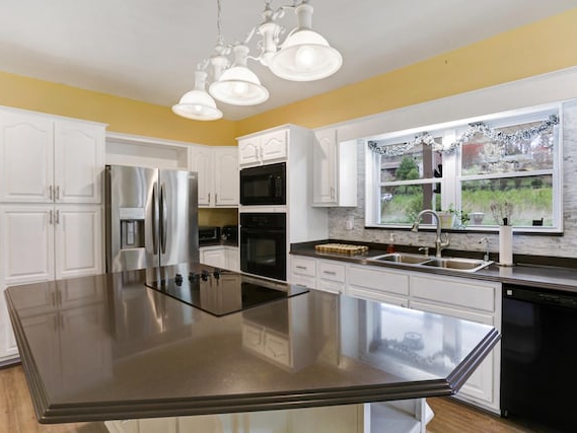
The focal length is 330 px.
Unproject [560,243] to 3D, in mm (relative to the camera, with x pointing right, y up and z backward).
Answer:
(1843, -185, -2216)

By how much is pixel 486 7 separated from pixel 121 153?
3636mm

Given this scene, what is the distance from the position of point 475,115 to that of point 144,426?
8.80 feet

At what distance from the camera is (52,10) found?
2090 mm

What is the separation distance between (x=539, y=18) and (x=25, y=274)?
435 cm

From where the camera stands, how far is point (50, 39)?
7.94 feet

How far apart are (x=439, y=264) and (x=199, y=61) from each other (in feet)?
8.67

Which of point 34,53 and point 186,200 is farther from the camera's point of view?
point 186,200

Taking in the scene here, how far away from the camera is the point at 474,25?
2.27 meters

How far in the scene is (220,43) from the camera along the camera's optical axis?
1.57m

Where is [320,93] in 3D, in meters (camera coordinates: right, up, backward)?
(0.36, 1.35, -3.59)

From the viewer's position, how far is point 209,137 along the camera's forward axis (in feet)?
14.6

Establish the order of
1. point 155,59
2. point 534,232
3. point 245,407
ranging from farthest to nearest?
1. point 155,59
2. point 534,232
3. point 245,407

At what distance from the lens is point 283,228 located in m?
3.24

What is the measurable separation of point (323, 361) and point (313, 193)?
2.65 m

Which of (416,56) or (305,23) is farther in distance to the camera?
(416,56)

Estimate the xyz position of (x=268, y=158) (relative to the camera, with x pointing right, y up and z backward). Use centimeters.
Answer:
(-21, 60, -337)

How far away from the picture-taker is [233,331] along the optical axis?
1.04m

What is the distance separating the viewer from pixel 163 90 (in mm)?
3462

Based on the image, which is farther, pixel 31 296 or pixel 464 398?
pixel 464 398

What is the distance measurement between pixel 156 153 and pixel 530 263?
3926 millimetres

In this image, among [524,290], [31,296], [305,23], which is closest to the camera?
[305,23]

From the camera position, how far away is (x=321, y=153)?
3341mm
